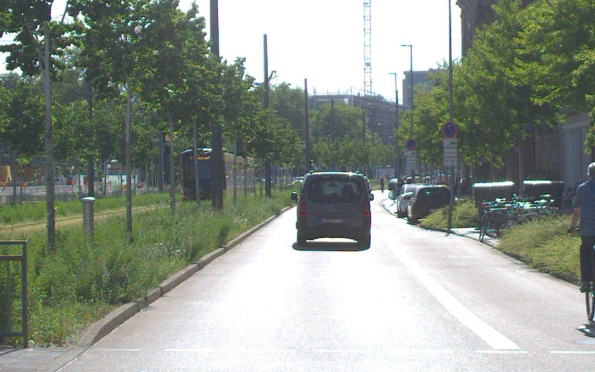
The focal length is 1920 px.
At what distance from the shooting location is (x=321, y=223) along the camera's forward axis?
4563 centimetres

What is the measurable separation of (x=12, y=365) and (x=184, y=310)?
744 centimetres

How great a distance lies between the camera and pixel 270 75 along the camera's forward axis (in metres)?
74.3

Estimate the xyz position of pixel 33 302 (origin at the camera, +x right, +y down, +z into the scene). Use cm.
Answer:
(-257, 112, 1873)

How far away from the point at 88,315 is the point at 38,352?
303cm

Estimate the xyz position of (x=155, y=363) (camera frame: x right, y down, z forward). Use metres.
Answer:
(-1.19, 1.48, 16.09)

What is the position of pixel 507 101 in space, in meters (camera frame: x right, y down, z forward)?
(7.09, -2.83, 64.63)

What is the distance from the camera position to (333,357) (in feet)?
55.6

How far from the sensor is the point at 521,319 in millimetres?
22122

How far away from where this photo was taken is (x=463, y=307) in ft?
79.5

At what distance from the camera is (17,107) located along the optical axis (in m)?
74.7

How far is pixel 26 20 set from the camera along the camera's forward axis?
24137mm

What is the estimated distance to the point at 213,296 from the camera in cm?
2547

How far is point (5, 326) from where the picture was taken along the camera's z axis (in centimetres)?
1806

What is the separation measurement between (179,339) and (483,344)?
2.95 meters

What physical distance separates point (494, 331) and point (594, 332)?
104 cm
